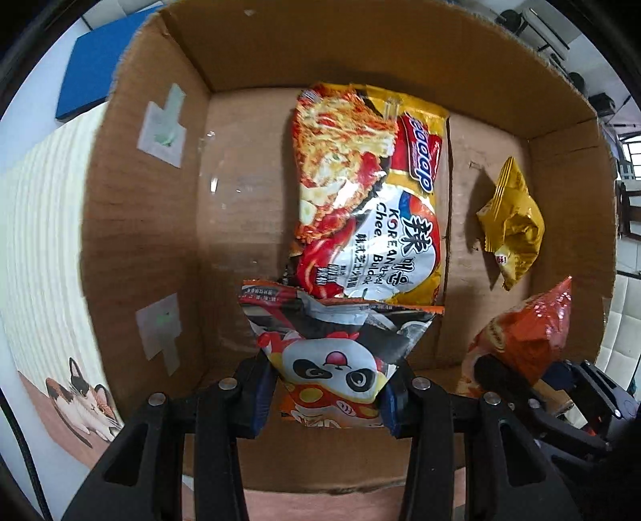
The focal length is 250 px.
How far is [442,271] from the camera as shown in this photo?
0.576 ft

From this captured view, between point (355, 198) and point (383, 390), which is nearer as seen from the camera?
point (383, 390)

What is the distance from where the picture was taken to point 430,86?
13.8 centimetres

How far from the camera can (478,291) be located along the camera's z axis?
0.592 ft

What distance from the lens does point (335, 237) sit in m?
0.136

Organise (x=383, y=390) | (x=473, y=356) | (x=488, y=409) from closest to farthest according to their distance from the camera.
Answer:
(x=488, y=409) → (x=383, y=390) → (x=473, y=356)

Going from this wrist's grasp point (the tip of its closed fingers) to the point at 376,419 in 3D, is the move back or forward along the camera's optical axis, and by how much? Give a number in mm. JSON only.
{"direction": "back", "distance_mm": 45}

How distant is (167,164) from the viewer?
11.4cm

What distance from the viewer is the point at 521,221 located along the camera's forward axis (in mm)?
133

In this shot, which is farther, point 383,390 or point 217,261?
point 217,261

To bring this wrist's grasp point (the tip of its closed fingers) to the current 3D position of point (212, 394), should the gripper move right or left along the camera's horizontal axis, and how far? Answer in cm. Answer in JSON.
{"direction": "left", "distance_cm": 3.5}

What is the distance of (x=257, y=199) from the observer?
0.541 ft

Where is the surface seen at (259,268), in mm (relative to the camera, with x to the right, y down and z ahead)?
(-42, -2, 170)

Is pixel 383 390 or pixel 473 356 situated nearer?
pixel 383 390

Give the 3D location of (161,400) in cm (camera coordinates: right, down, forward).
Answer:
(-5.3, 4.3, 6.2)

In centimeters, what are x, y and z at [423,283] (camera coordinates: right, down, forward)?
(6.9, 0.8, 15.5)

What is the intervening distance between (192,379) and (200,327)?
41 mm

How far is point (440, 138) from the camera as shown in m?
0.150

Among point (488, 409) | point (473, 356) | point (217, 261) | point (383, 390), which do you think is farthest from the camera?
point (217, 261)

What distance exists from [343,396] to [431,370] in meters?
0.141

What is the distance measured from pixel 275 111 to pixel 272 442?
0.222 metres

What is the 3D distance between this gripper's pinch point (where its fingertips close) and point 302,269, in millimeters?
37

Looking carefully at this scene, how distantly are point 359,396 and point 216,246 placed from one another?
13.8 centimetres

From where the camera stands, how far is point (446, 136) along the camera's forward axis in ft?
0.532

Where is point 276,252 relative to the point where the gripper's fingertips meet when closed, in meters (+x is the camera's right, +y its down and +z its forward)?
(-0.029, -0.048, 0.039)

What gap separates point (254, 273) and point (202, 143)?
105mm

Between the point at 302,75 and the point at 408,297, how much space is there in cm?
17.9
